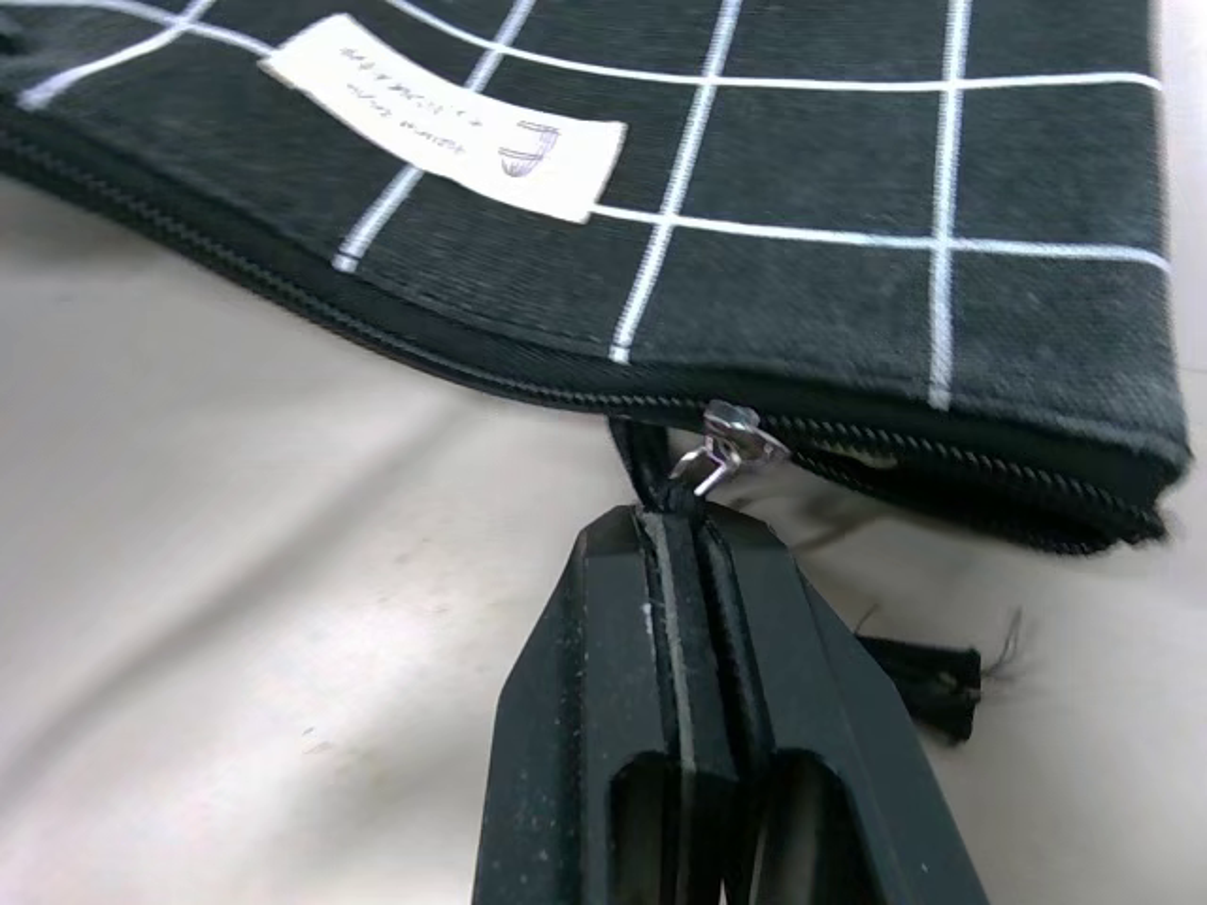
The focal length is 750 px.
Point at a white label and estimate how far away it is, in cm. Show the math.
Location: (538, 161)
Opposite edges: (276, 50), (606, 180)
Size in the image = √((606 − 276)² + (180 − 50)²) = 355 px
Actual size ≈ 5.8 cm
Distance = focal length × actual size ÷ size in the image = 750 × 5.8 ÷ 355 = 12.3 cm
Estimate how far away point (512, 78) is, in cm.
12.8
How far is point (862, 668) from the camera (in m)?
0.065
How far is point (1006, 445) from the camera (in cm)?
8.9
